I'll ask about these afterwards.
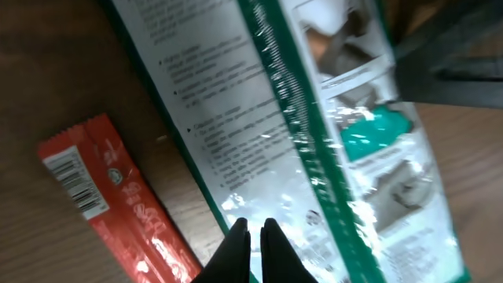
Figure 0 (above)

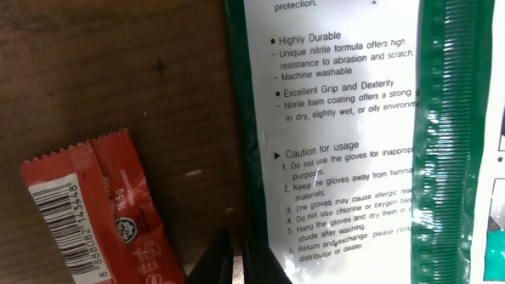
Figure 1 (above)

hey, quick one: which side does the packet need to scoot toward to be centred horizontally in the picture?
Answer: Right.
